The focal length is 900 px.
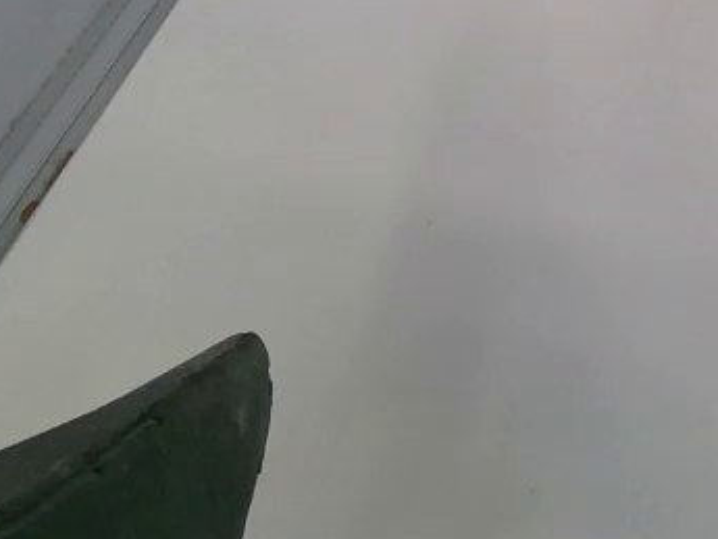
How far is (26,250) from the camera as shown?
0.299 metres

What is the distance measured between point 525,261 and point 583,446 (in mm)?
59

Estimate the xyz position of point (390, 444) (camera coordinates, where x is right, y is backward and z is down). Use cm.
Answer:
(0.9, -23.9, 4.6)

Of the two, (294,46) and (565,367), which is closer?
(565,367)

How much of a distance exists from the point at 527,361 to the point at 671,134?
90 millimetres

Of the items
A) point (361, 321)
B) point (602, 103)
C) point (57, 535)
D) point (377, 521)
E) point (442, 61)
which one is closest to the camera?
point (57, 535)

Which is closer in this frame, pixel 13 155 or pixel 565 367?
pixel 565 367

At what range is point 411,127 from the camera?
29.2 centimetres

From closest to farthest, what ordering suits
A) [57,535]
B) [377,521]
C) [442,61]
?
1. [57,535]
2. [377,521]
3. [442,61]

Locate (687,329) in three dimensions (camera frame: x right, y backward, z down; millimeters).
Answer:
(90, -235, 17)

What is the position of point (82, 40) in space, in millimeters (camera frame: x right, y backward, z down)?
(-109, -389, -93)

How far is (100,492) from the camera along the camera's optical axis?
100 millimetres

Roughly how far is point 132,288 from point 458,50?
130mm

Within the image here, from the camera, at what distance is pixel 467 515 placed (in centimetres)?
22.5

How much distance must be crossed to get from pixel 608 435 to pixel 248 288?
11.3cm

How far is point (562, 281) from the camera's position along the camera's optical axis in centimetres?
25.1

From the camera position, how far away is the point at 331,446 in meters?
0.243

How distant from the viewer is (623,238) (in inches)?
10.01

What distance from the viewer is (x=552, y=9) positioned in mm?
307

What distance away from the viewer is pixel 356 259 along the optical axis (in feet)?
0.890

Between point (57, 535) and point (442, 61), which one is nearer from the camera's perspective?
point (57, 535)

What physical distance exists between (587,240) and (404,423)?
0.246ft

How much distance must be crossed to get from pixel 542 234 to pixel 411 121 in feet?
0.204
